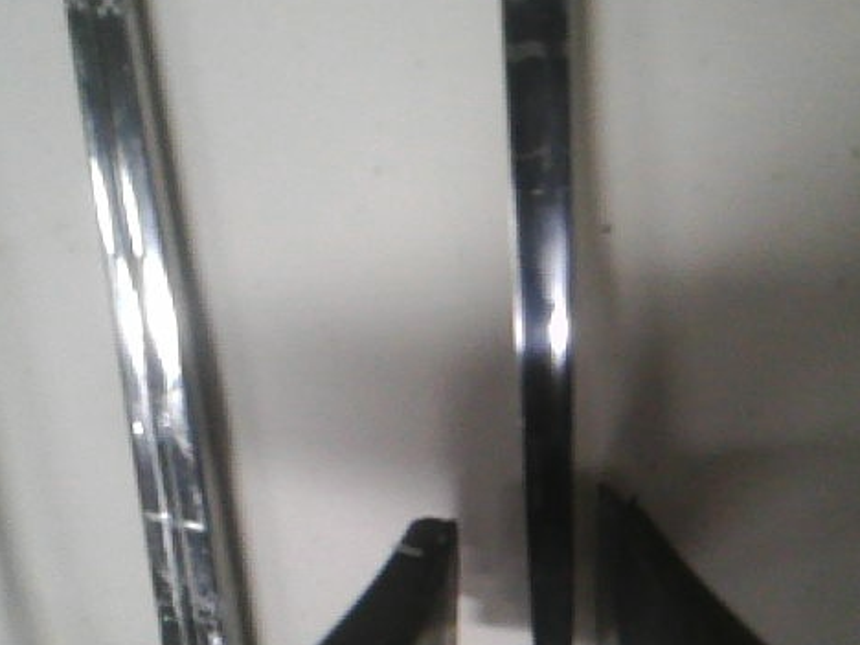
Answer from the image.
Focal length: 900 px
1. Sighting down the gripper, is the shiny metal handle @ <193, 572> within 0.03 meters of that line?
no
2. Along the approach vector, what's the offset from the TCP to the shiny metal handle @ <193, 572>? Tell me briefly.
To be level with the shiny metal handle @ <193, 572>, the gripper must still advance 0.022 meters.
